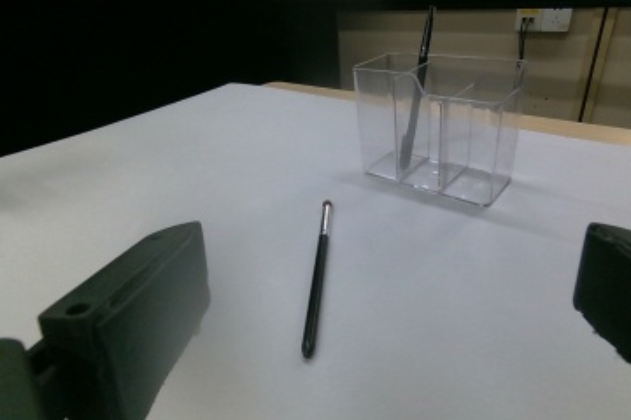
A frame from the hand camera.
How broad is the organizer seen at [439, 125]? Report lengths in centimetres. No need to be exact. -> 13
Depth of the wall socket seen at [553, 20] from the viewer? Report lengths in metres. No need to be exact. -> 1.27
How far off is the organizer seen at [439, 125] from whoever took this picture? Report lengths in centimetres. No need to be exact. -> 29
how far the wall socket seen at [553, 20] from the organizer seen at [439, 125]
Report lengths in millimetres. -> 1279
